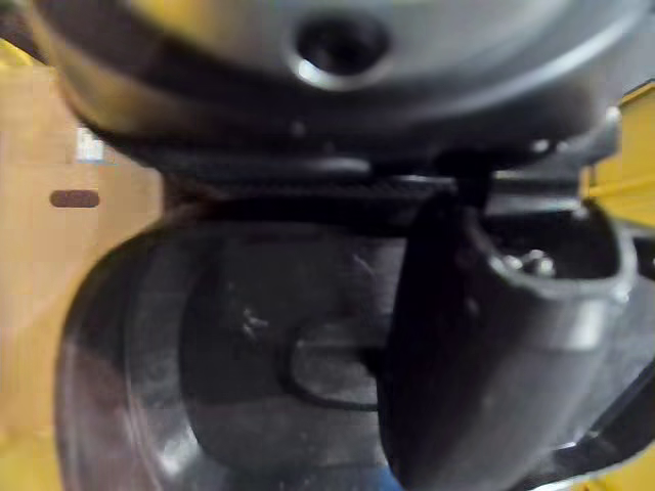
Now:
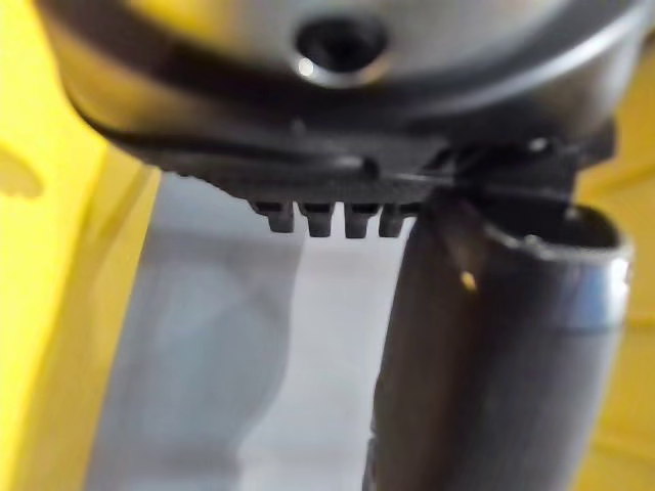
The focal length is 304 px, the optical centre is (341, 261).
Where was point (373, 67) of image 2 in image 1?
moved
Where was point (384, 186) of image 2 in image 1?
on the gripper
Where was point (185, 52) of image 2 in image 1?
on the gripper
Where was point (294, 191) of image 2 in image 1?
on the gripper
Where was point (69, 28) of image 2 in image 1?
on the gripper
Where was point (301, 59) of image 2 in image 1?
moved
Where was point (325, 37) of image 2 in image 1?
on the gripper
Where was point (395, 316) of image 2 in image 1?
on the gripper
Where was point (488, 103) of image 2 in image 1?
on the gripper
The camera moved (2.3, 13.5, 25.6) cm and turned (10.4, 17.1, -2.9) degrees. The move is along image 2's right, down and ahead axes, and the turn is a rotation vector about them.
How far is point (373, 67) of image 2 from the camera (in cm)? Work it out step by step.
Match in image 1: it moved, so can't triangulate
Depth ≈ 4.3 cm
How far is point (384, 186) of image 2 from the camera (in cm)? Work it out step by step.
Match in image 1: it moves with the camera, so can't triangulate
Depth ≈ 6.1 cm
